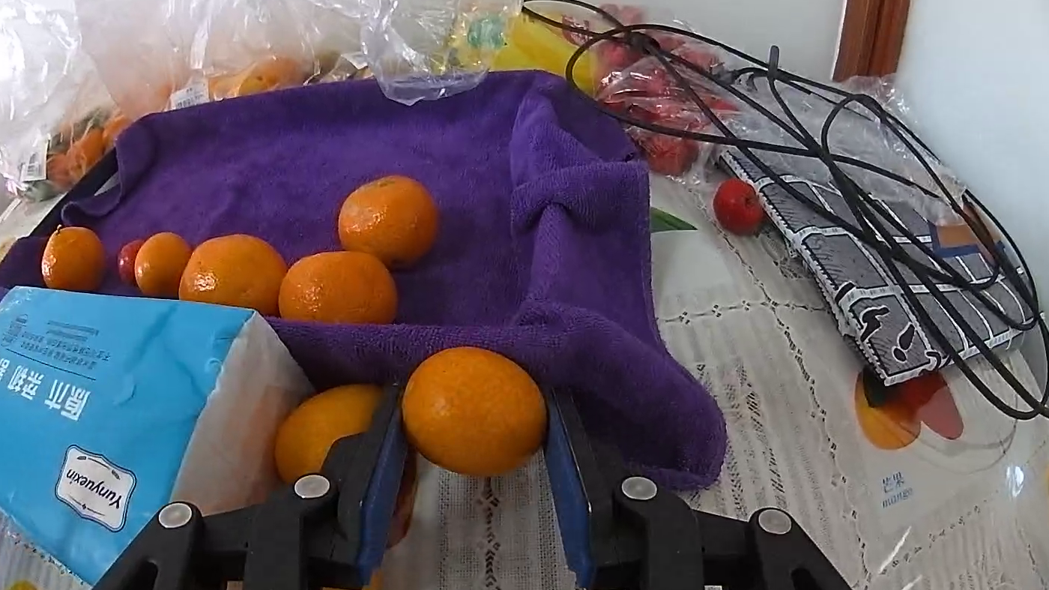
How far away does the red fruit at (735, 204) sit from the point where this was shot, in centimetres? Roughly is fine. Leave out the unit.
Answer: 20
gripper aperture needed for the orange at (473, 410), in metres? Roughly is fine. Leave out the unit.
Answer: 0.03
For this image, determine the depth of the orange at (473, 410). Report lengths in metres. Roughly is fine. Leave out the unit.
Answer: 0.10
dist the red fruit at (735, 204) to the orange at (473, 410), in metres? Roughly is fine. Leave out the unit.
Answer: 0.18
